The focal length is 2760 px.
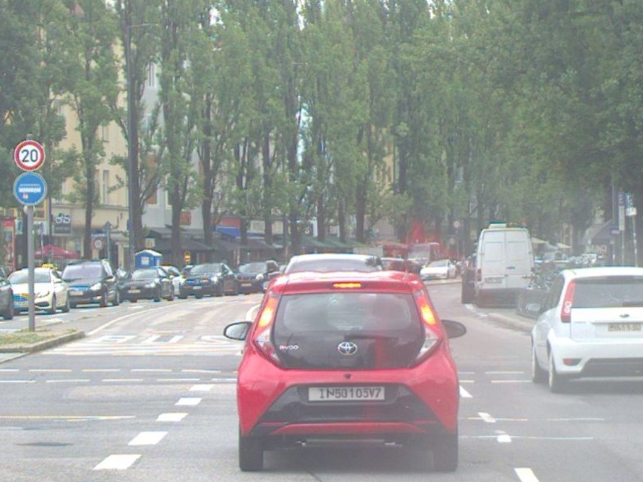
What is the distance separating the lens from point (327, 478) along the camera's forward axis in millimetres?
19515

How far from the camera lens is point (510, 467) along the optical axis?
2083cm

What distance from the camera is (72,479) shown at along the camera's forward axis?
19449 millimetres

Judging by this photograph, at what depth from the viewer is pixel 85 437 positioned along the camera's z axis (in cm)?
2450

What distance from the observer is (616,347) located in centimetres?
3116

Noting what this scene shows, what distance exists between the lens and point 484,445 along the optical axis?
76.4 ft

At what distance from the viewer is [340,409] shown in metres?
19.4

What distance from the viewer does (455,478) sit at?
19.6 meters

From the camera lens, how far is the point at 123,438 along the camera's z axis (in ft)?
79.5
